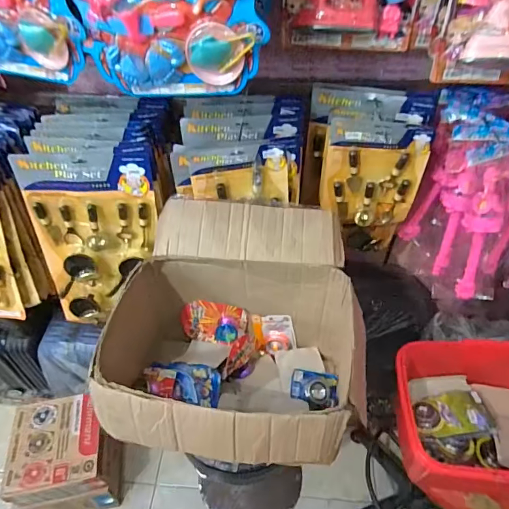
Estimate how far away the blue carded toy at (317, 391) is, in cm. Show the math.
Edge pixels: (290, 389), (337, 389)
Real span ≈ 11.2 cm
Span in pixels = 337 - 290 = 47 px
Focal length ≈ 400 px
Distance = focal length * real span / span in pixels = 400 * 11.2 / 47 = 95.3 cm
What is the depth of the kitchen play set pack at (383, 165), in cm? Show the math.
Edge pixels: (321, 169), (425, 169)
Real span ≈ 24.5 cm
Span in pixels = 425 - 321 = 104 px
Distance = focal length * real span / span in pixels = 400 * 24.5 / 104 = 94.2 cm
